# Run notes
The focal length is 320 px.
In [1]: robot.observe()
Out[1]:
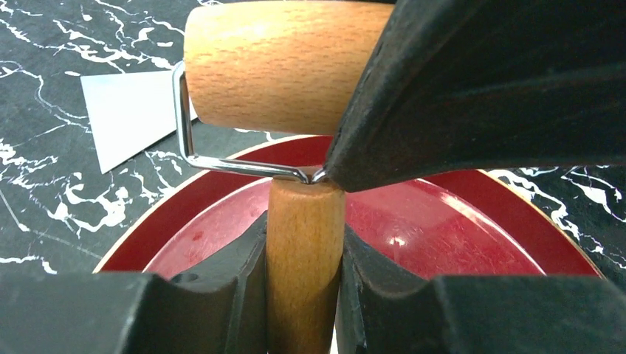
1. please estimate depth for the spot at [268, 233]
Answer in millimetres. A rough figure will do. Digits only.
91
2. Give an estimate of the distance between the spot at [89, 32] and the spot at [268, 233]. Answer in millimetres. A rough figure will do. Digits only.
260
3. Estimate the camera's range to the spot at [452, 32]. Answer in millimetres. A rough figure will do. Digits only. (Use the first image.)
41
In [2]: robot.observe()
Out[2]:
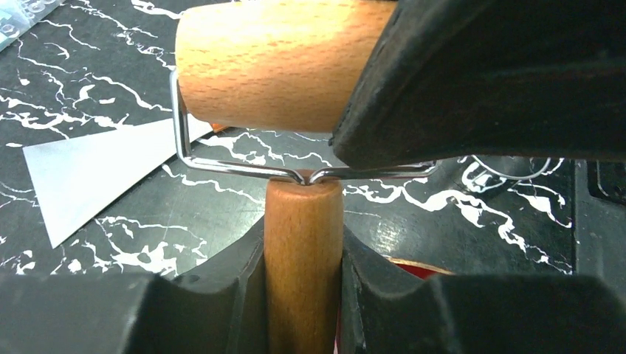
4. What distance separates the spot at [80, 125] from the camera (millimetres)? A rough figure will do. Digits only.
241
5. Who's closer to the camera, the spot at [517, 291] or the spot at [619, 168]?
spot at [517, 291]
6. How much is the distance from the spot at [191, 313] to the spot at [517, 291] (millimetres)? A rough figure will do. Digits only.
41
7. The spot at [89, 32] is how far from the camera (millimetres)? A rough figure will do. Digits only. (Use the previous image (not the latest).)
248
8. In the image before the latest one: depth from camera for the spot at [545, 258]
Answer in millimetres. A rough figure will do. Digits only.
202
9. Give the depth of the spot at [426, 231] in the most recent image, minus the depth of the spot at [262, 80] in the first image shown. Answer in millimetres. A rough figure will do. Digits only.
167
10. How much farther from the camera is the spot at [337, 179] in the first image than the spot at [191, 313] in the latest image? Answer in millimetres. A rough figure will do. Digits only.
33
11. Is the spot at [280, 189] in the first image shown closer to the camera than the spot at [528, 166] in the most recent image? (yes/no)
yes
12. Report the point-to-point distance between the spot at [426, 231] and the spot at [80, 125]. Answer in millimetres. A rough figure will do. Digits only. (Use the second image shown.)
272
